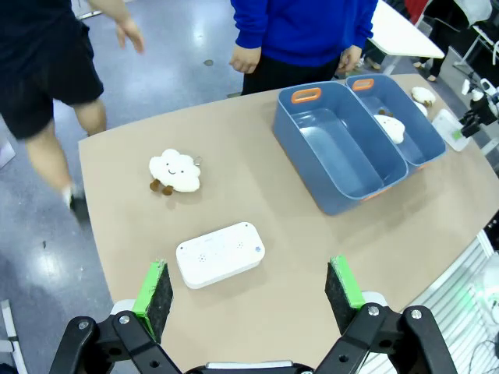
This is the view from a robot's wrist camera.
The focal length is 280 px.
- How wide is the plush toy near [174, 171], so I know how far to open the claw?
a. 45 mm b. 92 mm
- b
